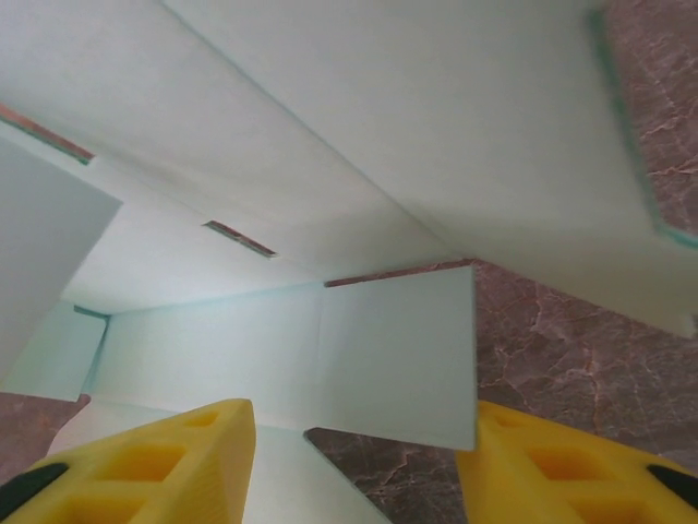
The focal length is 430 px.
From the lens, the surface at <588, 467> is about 6.8 centimeters away.
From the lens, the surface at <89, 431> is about 19.0 centimeters away.
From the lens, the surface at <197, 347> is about 15.1 centimeters away.
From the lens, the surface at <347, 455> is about 20.9 centimeters away.
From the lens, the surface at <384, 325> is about 9.9 centimeters away.
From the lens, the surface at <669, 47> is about 16.6 centimeters away.
